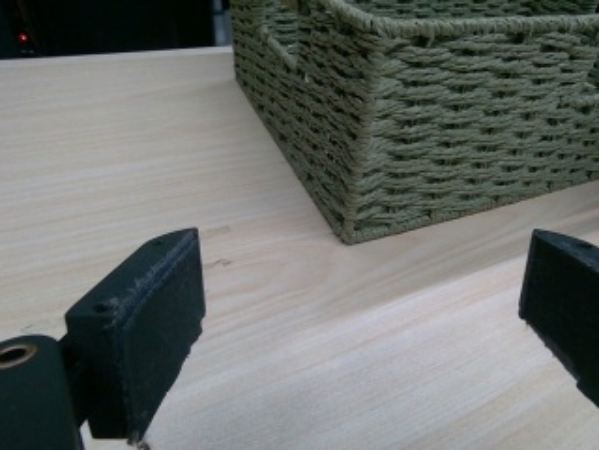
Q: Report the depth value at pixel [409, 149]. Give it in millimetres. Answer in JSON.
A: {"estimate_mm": 214}
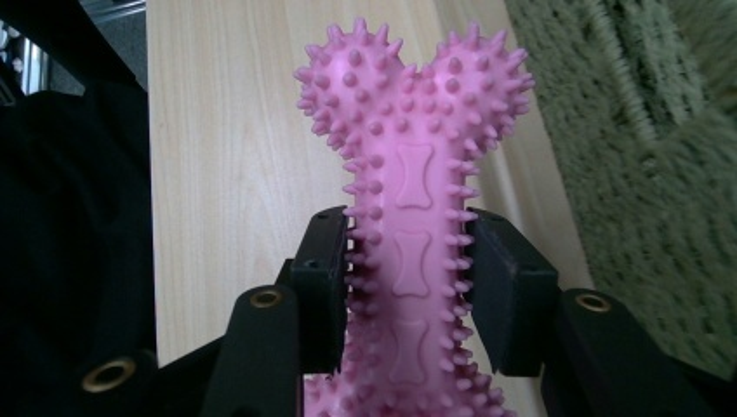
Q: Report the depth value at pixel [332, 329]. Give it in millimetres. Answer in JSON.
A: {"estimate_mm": 69}
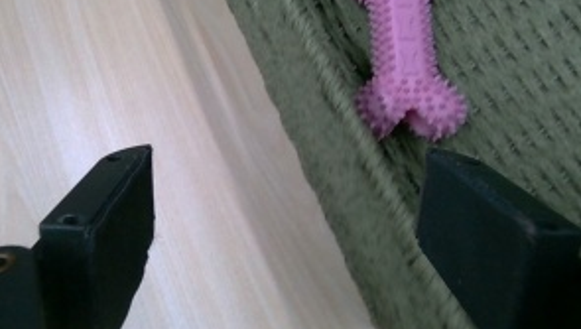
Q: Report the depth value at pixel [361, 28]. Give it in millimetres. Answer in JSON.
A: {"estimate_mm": 268}
